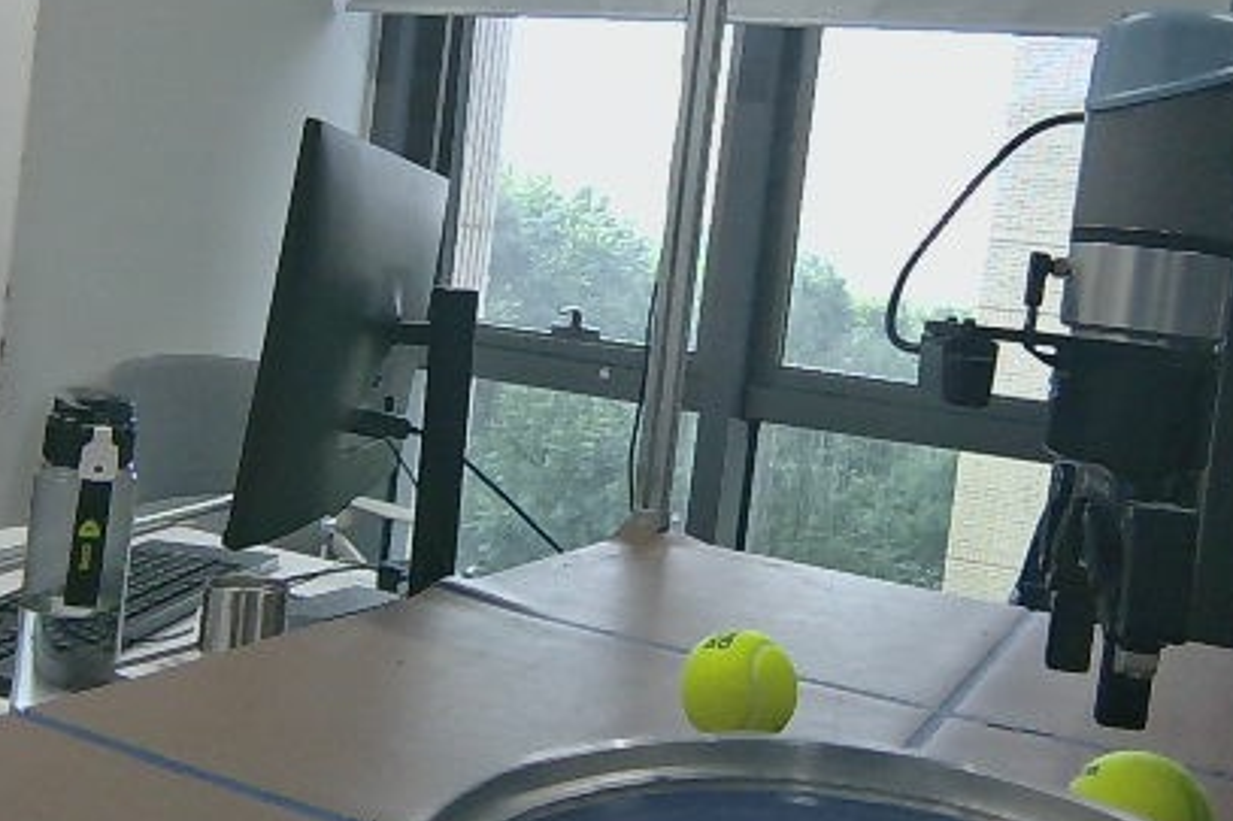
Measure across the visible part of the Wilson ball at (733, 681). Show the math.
Actual size ≈ 6.3 cm
Endpoints: (683, 681), (795, 681)
Size in pixels = 795 - 683 = 112 px
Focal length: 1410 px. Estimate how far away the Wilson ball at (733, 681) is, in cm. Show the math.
Distance from the camera = focal length × actual size / size in pixels = 1410 × 6.3 / 112 = 79.3 cm
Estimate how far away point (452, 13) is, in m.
2.87
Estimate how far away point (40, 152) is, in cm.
225.0
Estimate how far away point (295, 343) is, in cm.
103.1
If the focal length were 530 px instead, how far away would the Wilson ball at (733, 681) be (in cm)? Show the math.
Distance from the camera = focal length × actual size / size in pixels = 530 × 6.3 / 112 = 29.8 cm
